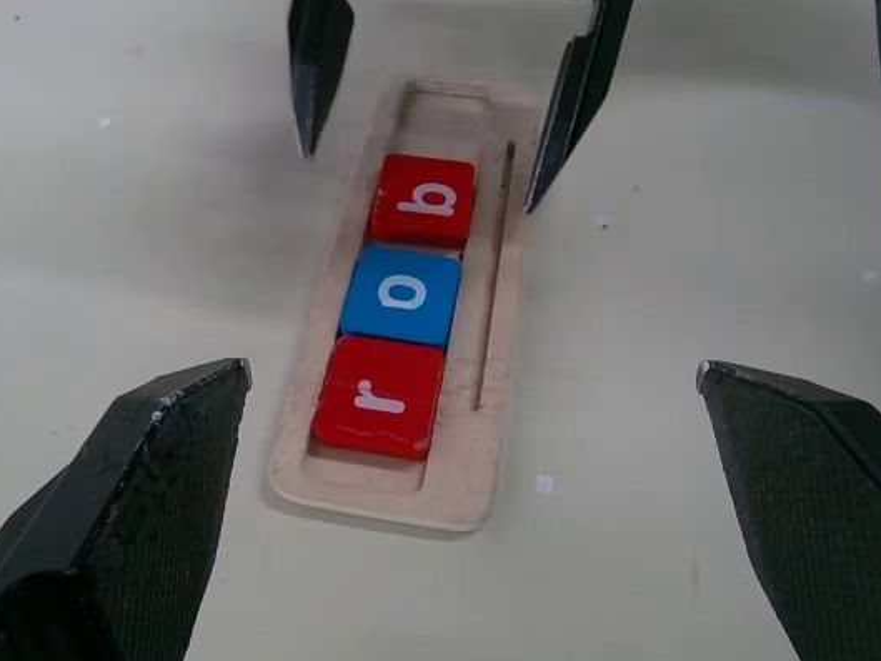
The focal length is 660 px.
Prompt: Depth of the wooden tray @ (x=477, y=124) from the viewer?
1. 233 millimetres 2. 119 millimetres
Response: 1

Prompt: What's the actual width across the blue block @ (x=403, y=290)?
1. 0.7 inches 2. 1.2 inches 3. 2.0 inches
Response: 2

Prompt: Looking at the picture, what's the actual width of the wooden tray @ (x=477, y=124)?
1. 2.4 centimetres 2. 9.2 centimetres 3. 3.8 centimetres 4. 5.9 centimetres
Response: 4

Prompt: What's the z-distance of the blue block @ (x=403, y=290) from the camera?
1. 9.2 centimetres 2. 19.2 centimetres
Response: 2

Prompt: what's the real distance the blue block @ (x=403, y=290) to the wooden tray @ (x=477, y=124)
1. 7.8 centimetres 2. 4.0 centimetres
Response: 1

